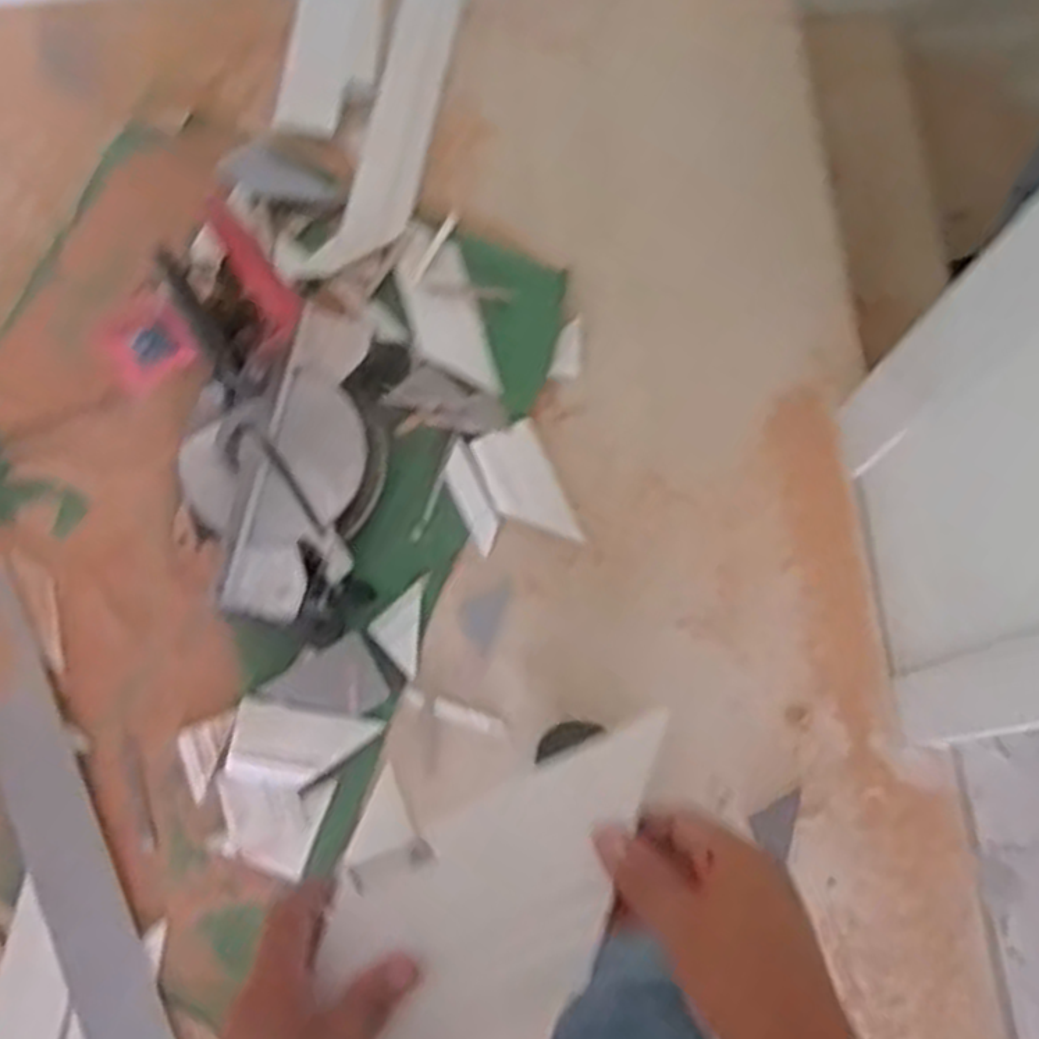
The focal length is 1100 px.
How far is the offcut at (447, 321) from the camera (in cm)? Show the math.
Edge pixels: (417, 226), (462, 380)
Actual size ~ 24.6 cm
Apparent size = sqrt((462 - 417)**2 + (380 - 226)**2) = 160 px
Distance = focal length * actual size / apparent size = 1100 * 24.6 / 160 = 169.1 cm
